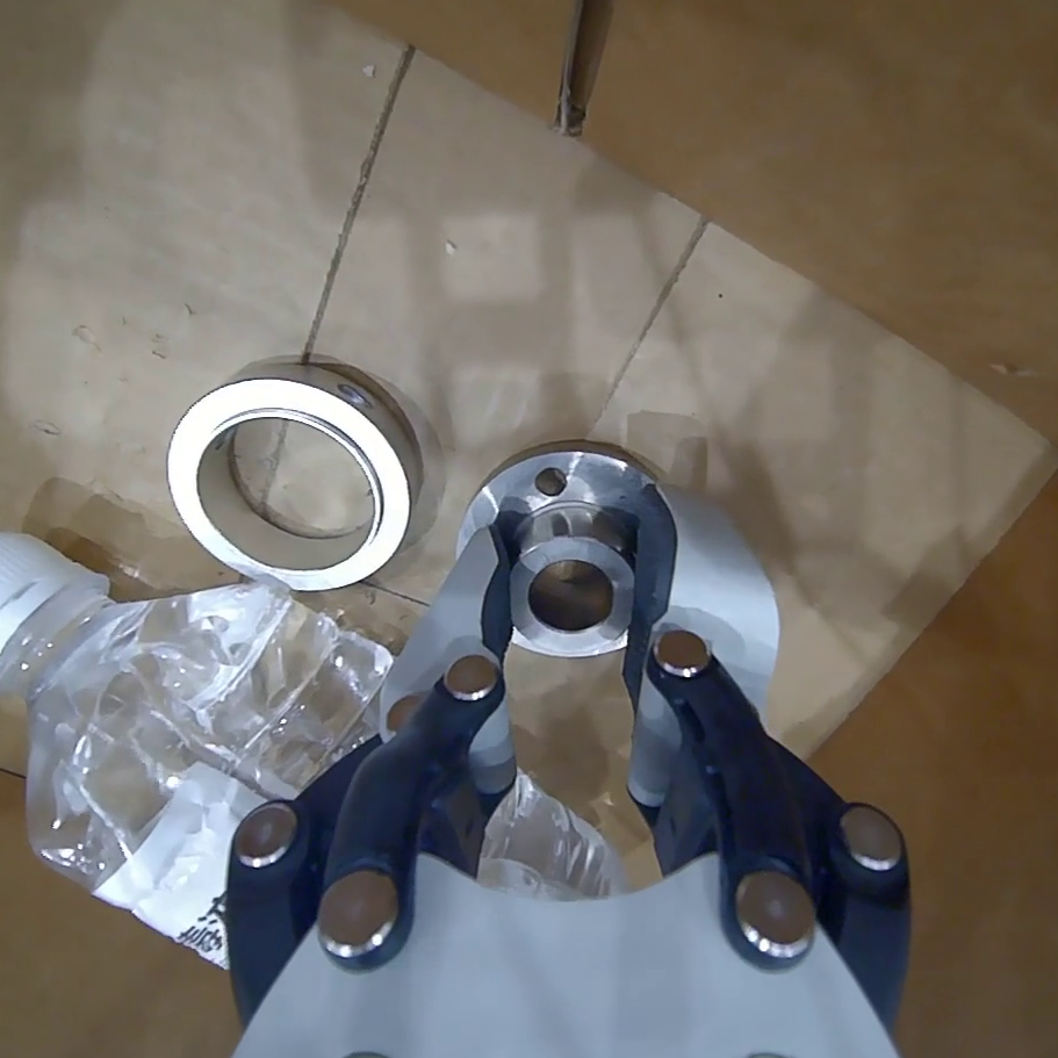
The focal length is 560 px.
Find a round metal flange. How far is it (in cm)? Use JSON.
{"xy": [566, 498], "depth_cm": 12.9}
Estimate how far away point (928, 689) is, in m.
0.153
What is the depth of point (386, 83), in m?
0.101
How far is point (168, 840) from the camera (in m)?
0.111
